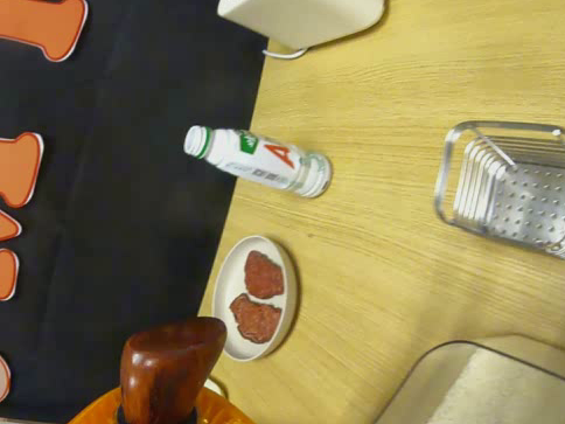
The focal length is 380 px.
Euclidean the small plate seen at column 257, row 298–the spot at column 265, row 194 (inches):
8.0
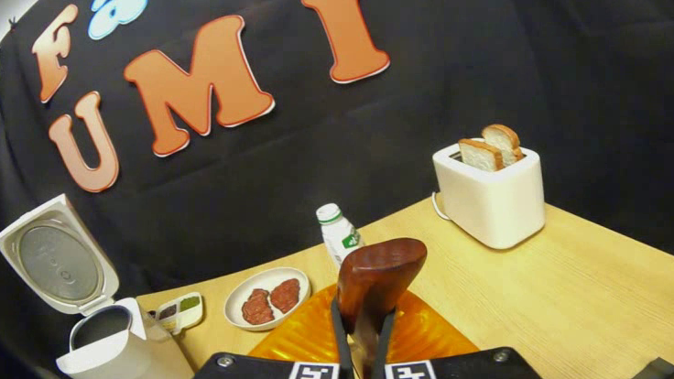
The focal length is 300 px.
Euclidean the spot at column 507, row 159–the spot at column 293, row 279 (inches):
19.6
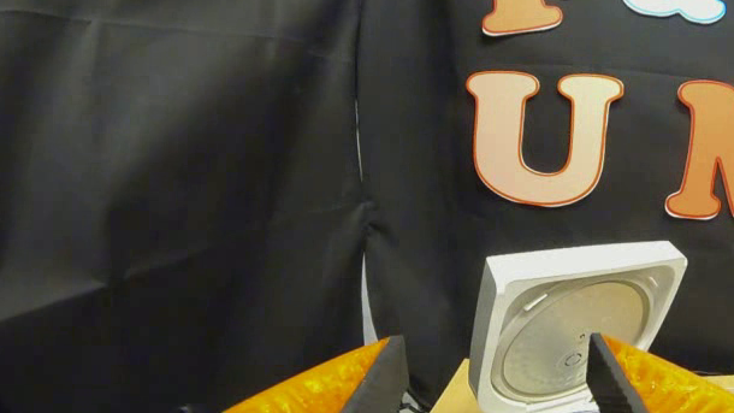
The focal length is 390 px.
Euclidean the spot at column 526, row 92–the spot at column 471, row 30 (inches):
8.6
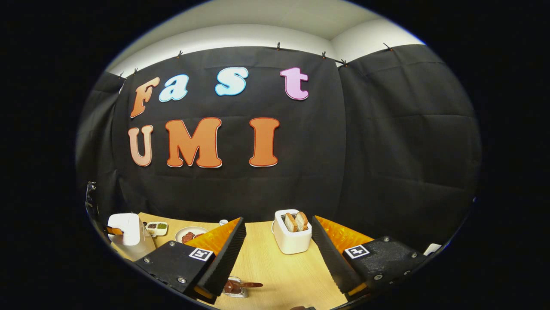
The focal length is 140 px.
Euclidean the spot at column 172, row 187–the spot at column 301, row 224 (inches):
31.5
